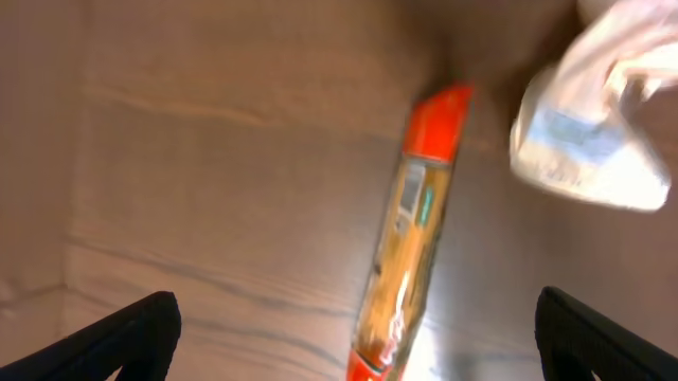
What's the camera depth reading for the spot at pixel (316, 38)? Tell me briefly.
The depth is 35.7 cm.
Which has the larger depth value, the spot at pixel (358, 152) or the spot at pixel (107, 173)? Tell me briefly.
I'd go with the spot at pixel (107, 173).
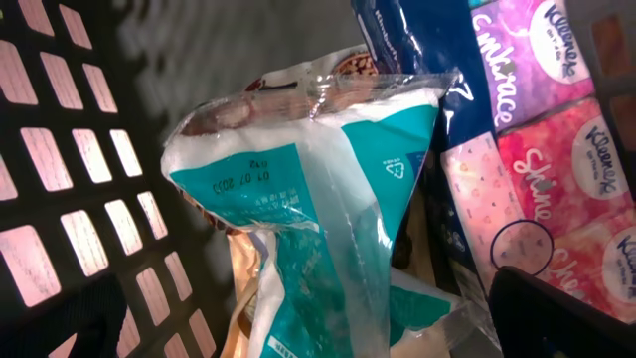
What's the camera depth reading for the spot at pixel (48, 207)? Tell me briefly.
The depth is 12.4 cm.
Which has the larger depth value, the spot at pixel (48, 285) or the spot at pixel (248, 40)? Tell me briefly.
I'd go with the spot at pixel (248, 40).
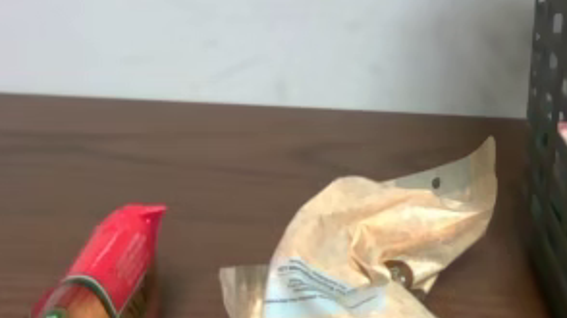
What's the camera depth reading for the spot at pixel (467, 170)? Tell me briefly.
The depth is 37.2 cm.
Which has the larger depth value, the spot at pixel (512, 270) or the spot at pixel (550, 53)? Tell me briefly.
I'd go with the spot at pixel (512, 270).
